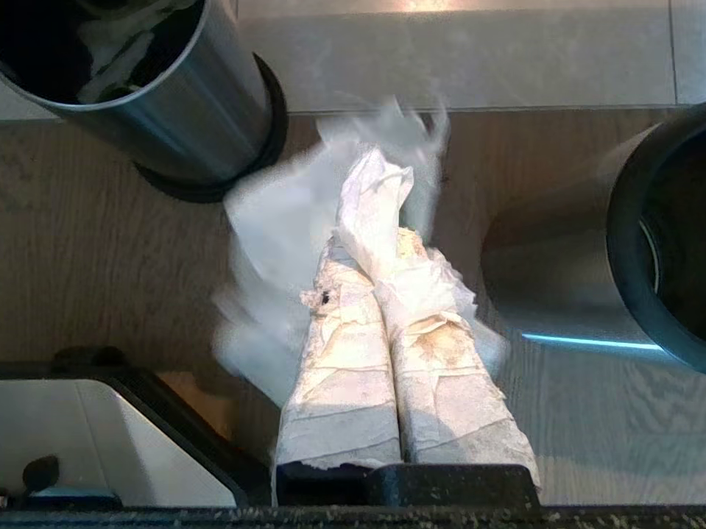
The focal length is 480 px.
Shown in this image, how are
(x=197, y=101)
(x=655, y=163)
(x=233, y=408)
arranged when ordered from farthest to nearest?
(x=233, y=408) > (x=197, y=101) > (x=655, y=163)

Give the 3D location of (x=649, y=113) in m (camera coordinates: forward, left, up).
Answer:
(0.676, -0.413, 0.210)

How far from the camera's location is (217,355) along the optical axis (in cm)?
65.0

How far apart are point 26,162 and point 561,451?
2.792ft

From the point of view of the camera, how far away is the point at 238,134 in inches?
21.52

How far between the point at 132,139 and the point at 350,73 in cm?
34.9

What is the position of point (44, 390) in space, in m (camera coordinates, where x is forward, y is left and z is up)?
(0.389, 0.260, -0.106)

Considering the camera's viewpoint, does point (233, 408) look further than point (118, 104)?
Yes

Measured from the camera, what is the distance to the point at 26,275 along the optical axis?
2.160ft

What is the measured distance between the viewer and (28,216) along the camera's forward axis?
664mm

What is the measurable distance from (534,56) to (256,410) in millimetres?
630

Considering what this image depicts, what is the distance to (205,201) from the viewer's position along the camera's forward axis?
66.0 centimetres

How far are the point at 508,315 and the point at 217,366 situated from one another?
0.398 meters

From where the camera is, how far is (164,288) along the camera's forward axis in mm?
656

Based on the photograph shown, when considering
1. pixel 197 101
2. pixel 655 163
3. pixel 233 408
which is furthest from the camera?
pixel 233 408

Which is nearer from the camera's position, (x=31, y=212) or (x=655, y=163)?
(x=655, y=163)

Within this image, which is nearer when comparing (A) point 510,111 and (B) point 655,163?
(B) point 655,163

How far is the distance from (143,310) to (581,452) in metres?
0.626

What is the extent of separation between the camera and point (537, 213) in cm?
50.7

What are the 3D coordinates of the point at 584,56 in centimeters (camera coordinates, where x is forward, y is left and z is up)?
(68.4, -32.7, 29.5)

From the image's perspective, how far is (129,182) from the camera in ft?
2.191

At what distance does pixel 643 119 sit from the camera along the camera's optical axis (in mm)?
675

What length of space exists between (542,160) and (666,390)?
35.2 cm
